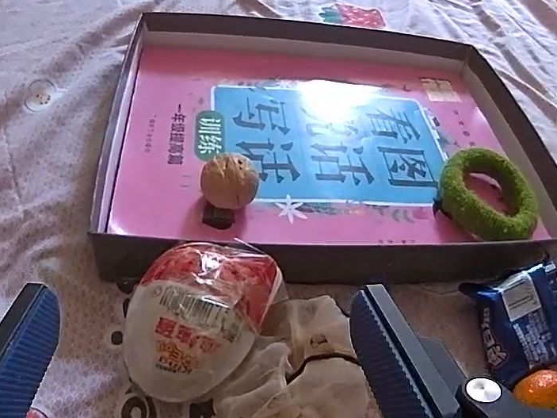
object width the walnut at column 230, row 180 (mm) ... 33
the cream scrunchie at column 313, row 403 depth value (mm) ... 157
dist the blue packet at column 525, row 320 to the walnut at column 230, row 180 (mm) ... 178
3D dist the shallow cardboard box at column 525, row 126 to the red-and-white wrapped snack at column 197, row 320 (mm) ... 300
